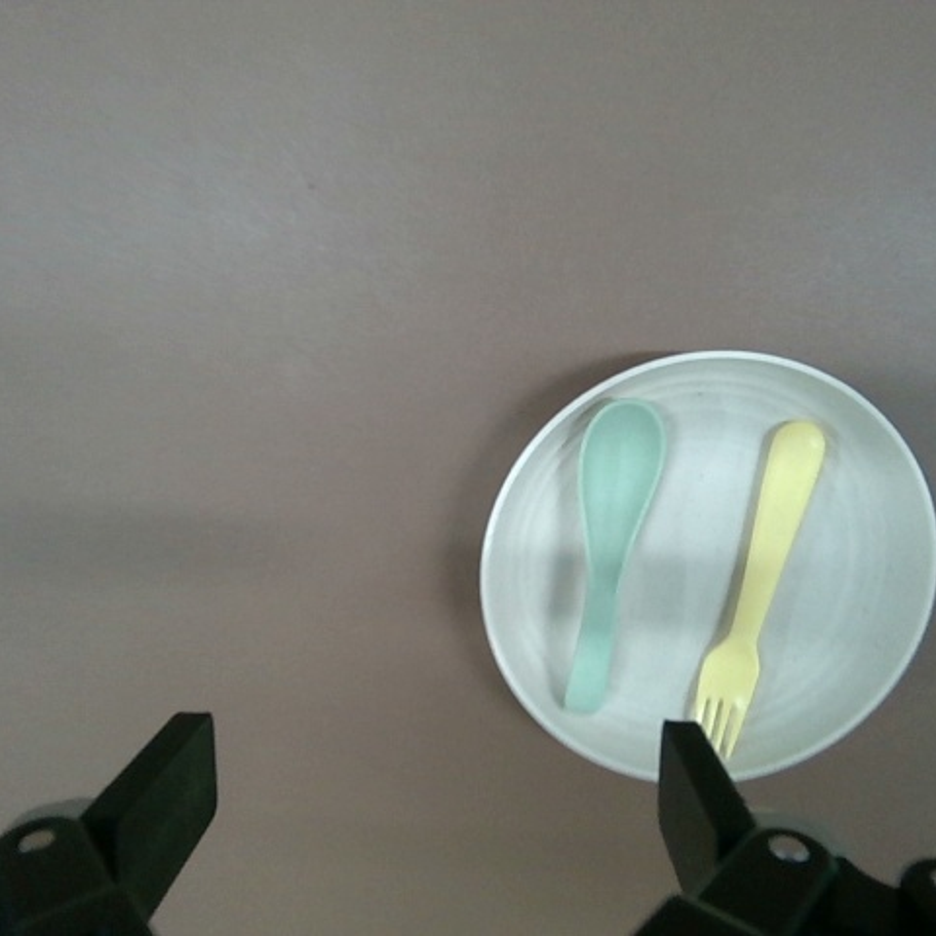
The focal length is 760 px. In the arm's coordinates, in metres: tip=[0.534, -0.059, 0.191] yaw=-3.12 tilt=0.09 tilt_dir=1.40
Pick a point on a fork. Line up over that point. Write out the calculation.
Fork: pixel (798, 447)
Spot straight below the gripper: (471, 535)
Error right in the image ≈ 0.146 m
Error up in the image ≈ 0.041 m
Image right, in the arm's axes = (cos(yaw), sin(yaw)) = (cos(-3.12), sin(-3.12)) = (-1.000, -0.022)
Image up, in the arm's axes = (-sin(yaw), cos(yaw)) = (0.022, -1.000)
Move = error right × image right + error up × image up = 0.146 × (-1.000, -0.022) + 0.041 × (0.022, -1.000) = (-0.145, -0.044) m
New position = tip + move = (0.534, -0.059) + (-0.145, -0.044) = (0.389, -0.103) m
Length of the move = √((-0.145)² + (-0.044)²) = 0.152 m
Lined up before moving (within 0.02 m)? 0.152 ≥ 0.02, so no
